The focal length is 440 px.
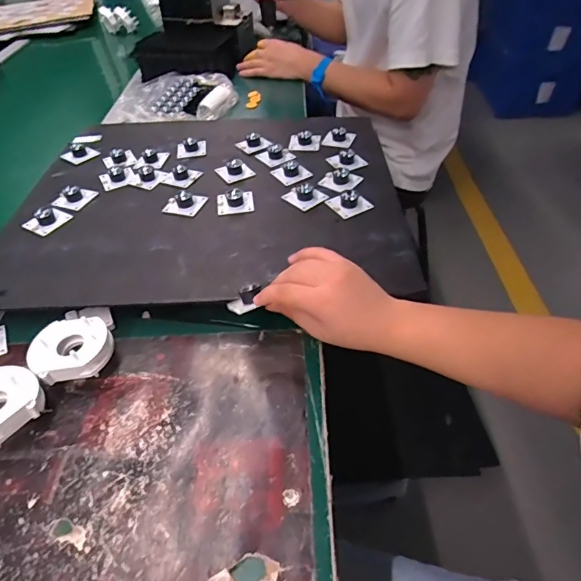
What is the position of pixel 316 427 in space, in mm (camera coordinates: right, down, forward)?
(22, 116, 370)

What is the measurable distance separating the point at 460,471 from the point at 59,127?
3.349ft

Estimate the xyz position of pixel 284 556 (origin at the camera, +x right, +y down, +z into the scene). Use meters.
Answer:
(-0.004, 0.185, 0.304)

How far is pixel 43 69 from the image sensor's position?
114.9 cm

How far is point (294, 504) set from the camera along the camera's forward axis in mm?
329

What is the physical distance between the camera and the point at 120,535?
1.045ft

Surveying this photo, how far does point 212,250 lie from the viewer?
48.8cm

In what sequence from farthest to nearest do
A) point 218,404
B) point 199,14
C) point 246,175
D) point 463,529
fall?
point 199,14, point 463,529, point 246,175, point 218,404

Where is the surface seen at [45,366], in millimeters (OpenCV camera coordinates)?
(-219, 68, 393)

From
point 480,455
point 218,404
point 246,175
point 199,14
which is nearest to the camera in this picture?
point 218,404

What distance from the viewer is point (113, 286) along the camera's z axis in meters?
0.456

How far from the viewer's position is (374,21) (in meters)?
0.884

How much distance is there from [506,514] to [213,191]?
800 mm

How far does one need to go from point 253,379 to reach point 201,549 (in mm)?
144

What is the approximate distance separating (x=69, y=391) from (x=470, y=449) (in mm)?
674

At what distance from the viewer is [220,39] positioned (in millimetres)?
970

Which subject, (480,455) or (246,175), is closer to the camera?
(246,175)

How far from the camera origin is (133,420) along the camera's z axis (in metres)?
0.385

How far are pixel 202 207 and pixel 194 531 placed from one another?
361mm

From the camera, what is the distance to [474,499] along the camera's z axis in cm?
85.7

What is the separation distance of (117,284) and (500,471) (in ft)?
2.481

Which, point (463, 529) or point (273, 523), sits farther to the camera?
point (463, 529)

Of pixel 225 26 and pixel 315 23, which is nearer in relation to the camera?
pixel 225 26
